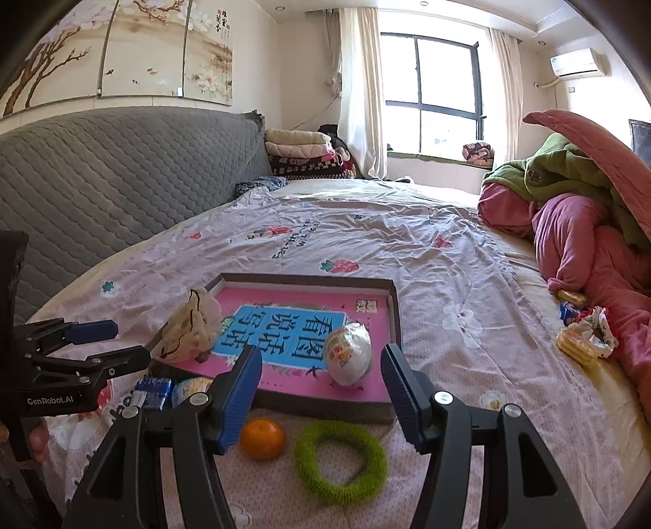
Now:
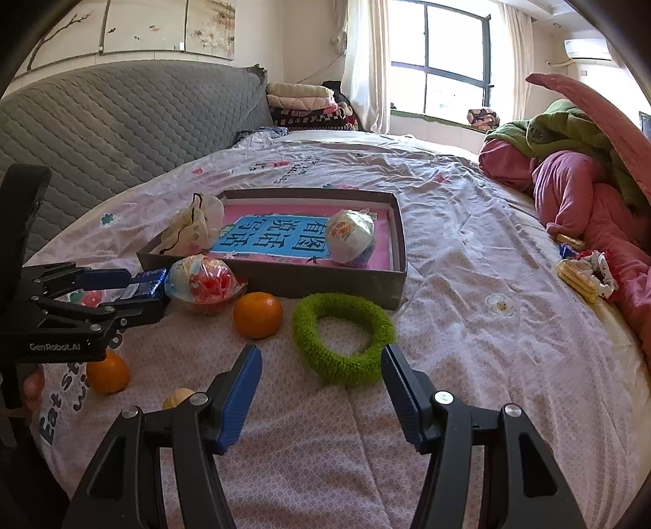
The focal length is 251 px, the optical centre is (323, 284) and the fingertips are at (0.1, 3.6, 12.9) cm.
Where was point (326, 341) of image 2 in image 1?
[325, 466]
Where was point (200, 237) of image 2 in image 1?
[201, 343]
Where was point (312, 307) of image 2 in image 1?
[312, 441]
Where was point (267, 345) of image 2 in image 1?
[273, 466]
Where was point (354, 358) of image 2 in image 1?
[348, 489]
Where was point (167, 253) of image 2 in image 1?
[169, 358]
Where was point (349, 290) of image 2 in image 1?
[346, 416]
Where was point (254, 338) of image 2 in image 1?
[259, 459]
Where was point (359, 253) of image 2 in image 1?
[356, 379]
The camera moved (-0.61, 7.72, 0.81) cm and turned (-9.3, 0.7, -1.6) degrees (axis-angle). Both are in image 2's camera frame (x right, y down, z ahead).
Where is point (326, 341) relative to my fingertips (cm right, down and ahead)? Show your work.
Match in image 1: (325, 466)
Lens distortion: too large to triangulate
Depth ≈ 17.9 cm
Right of the camera = (x − centre x) × depth / focal length = (326 − 323) × 17.9 / 251 = 0.2 cm
Down from the camera = (y − centre y) × depth / focal length = (341 − 284) × 17.9 / 251 = 4.1 cm
Offset = (right, down, depth) − fingertips = (0.2, 4.1, 17.9) − (0.1, 3.6, 12.9) = (0.1, 0.5, 5.0) cm
Is that point where the fingertips would close? no
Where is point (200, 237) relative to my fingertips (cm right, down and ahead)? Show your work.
Match in image 1: (201, 343)
Lens distortion: too large to triangulate
Depth ≈ 26.9 cm
Right of the camera ≈ -14.6 cm
Down from the camera ≈ -5.7 cm
Offset = (right, down, depth) − fingertips = (-14.6, -5.7, 26.9) − (0.1, 3.6, 12.9) = (-14.7, -9.3, 14.0) cm
Is that point where the fingertips would close? no
